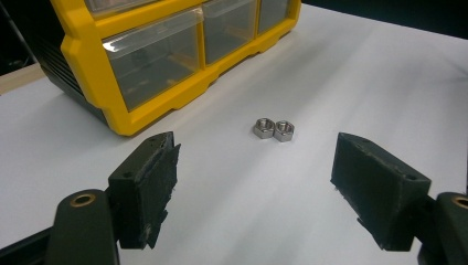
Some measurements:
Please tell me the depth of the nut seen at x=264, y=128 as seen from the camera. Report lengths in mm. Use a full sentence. Seen from the camera, the nut seen at x=264, y=128 lies at a depth of 264 mm.
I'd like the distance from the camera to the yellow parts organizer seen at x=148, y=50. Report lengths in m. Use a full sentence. The estimated depth of the yellow parts organizer seen at x=148, y=50 from the camera is 0.237 m.
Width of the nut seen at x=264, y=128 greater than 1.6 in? no
